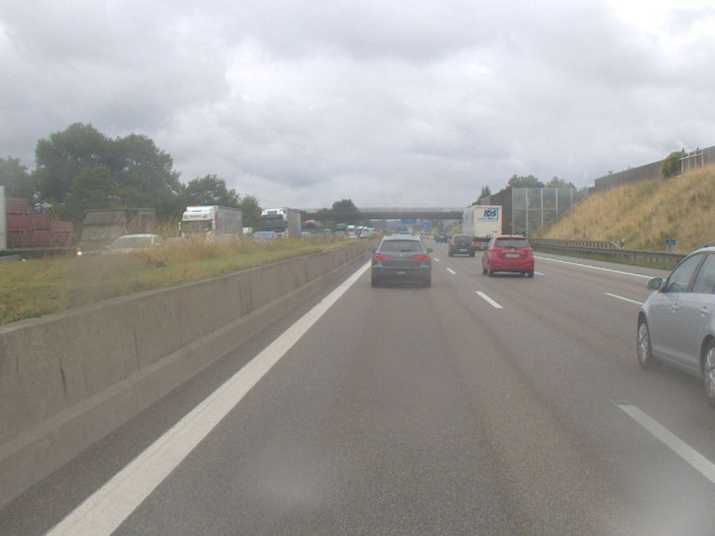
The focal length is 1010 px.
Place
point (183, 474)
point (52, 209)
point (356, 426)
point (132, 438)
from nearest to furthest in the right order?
point (183, 474) < point (132, 438) < point (356, 426) < point (52, 209)

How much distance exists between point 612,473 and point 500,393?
3.28 meters

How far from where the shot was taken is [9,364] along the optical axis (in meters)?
6.02

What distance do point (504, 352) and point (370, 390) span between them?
3.75 meters

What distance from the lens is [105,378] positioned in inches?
314

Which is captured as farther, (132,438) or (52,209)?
(52,209)

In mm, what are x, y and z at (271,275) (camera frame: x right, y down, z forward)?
(-1507, 118, 17862)

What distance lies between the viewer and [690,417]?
27.9ft

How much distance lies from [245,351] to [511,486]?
7.28 m

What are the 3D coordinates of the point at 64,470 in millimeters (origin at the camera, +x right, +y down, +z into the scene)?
(-1860, 1226, 6625)

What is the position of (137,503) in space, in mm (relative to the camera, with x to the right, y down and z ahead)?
(-1236, 1266, 5860)

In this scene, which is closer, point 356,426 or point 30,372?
point 30,372

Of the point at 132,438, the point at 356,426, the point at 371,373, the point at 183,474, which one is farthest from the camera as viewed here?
the point at 371,373

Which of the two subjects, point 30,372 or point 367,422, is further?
point 367,422

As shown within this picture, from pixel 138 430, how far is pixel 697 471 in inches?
162

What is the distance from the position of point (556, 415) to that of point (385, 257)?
18676 mm

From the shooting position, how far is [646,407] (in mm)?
8927

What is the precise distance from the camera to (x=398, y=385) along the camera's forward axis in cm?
1020

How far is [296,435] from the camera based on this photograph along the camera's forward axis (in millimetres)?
7744

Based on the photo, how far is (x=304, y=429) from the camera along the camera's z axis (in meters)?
7.95

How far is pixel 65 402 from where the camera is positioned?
696cm

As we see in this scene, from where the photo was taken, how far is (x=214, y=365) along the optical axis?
11.6 meters

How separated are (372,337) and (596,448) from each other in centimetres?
762
